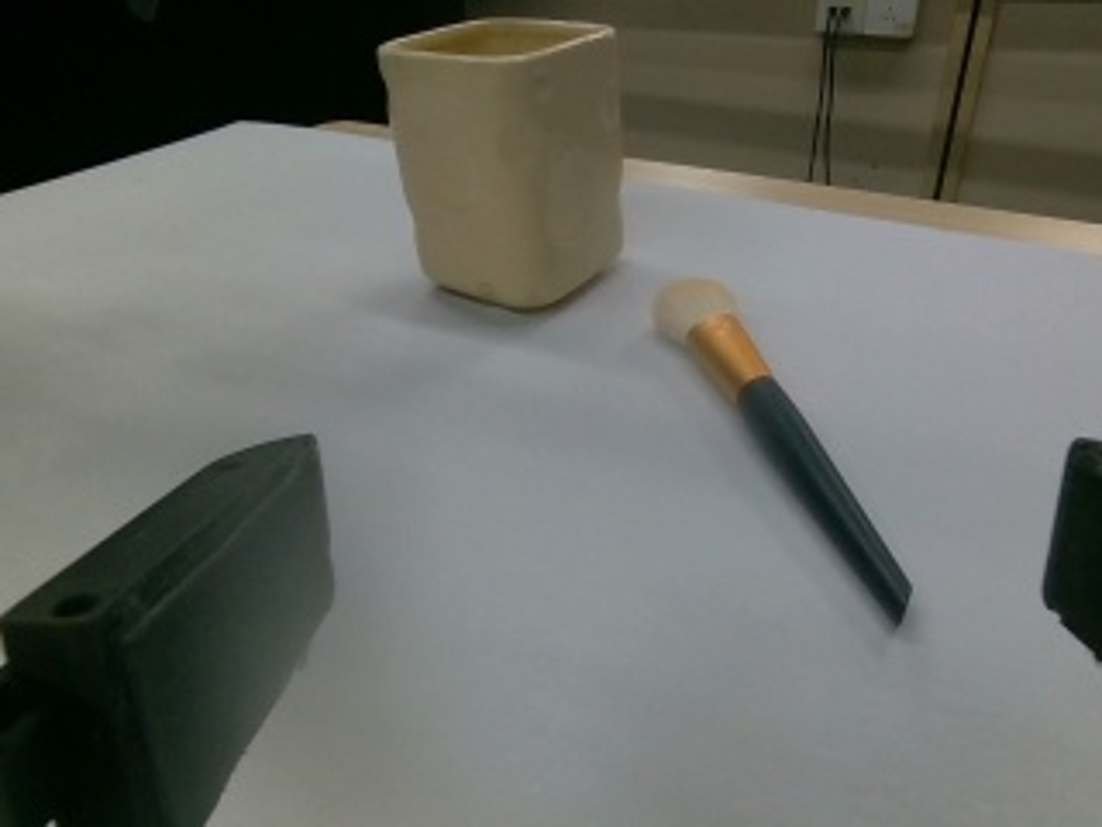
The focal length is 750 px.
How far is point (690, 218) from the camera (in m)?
0.42
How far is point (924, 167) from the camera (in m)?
1.43
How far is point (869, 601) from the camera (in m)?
0.20
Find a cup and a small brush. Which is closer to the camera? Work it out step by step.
Cup: pixel (504, 156), depth ≈ 29.2 cm
Small brush: pixel (786, 442), depth ≈ 24.0 cm
Comparison: 24.0 < 29.2
Closer: small brush
